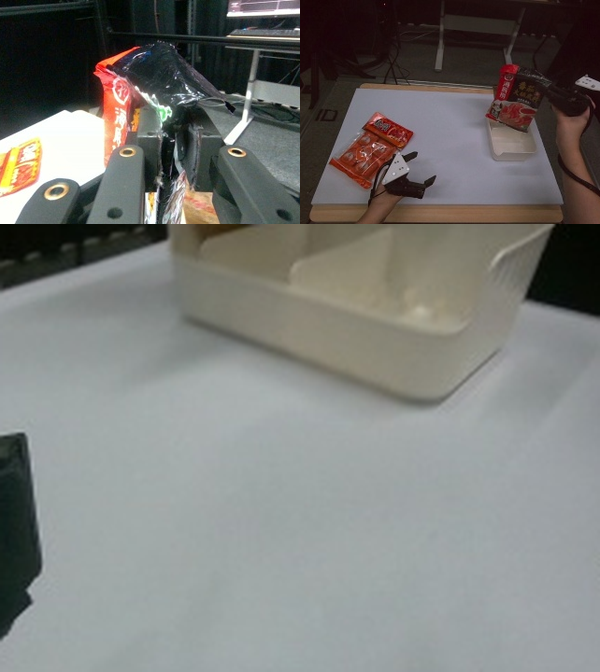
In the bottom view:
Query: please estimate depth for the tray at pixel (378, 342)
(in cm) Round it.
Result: 35 cm
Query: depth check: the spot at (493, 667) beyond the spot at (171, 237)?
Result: no
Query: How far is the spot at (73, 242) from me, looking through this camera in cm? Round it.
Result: 240 cm
